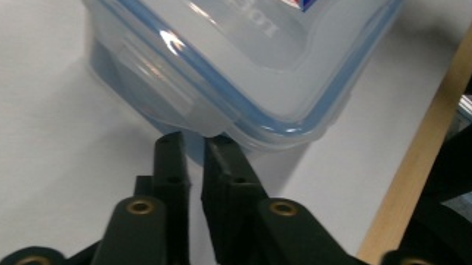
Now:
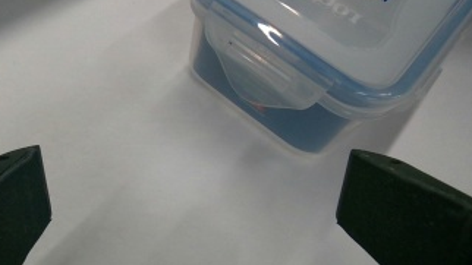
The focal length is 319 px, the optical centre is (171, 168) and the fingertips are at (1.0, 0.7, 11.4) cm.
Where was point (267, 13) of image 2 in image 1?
[170, 15]
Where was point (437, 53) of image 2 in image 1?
[349, 78]
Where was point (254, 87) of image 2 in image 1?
[152, 99]
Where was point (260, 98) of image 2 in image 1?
[161, 114]
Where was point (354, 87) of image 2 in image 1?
[261, 119]
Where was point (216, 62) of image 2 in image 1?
[111, 63]
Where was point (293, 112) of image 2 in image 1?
[198, 135]
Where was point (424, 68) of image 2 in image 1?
[335, 96]
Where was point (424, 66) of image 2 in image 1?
[336, 94]
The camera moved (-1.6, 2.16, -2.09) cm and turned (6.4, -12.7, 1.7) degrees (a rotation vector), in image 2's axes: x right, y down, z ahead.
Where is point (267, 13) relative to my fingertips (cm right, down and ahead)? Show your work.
Match in image 1: (170, 15)
Lens distortion: small
Without the rotation = (170, 15) rotated by (-6.4, 12.7, -1.7) degrees = (236, 53)
Disparity in y = 53 - 13 = 40 px
Pixels from centre = 53 - 168 = -115 px
Depth = (focal length * move down - pixels from centre * move ahead) / disparity = (319 * 2.16 - (-115) * (-2.09)) / 40 = (689.04 - 240.35) / 40 = 448.69 / 40 = 11.2 cm
Right of the camera = (x - centre x) * depth / focal length = (267 - 171) * 11.2 / 319 = 3.4 cm
Down from the camera = (y - centre y) * depth / focal length = (13 - 168) * 11.2 / 319 = -5.4 cm
From the fingertips = (right, down, depth) - fingertips = (3.4, -5.4, 11.2) - (1.0, 0.7, 11.4) = (2.4, -6.1, -0.2) cm
Would closing now pinch that exact spot? no
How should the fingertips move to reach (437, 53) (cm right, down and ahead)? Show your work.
Match in image 1: (349, 78)
Lens distortion: small
Without the rotation = (349, 78) rotated by (-6.4, 12.7, -1.7) degrees = (447, 97)
Disparity in y = 97 - 53 = 44 px
Pixels from centre = 97 - 168 = -71 px
Depth = (focal length * move down - pixels from centre * move ahead) / disparity = (319 * 2.16 - (-71) * (-2.09)) / 44 = (689.04 - 148.39) / 44 = 540.65 / 44 = 12.3 cm
Right of the camera ~ 10.4 cm
Down from the camera ~ -4.5 cm
From the fingertips = (right, down, depth) - fingertips = (10.4, -4.5, 12.3) - (1.0, 0.7, 11.4) = (9.4, -5.2, 0.9) cm
Would closing now pinch that exact spot? no
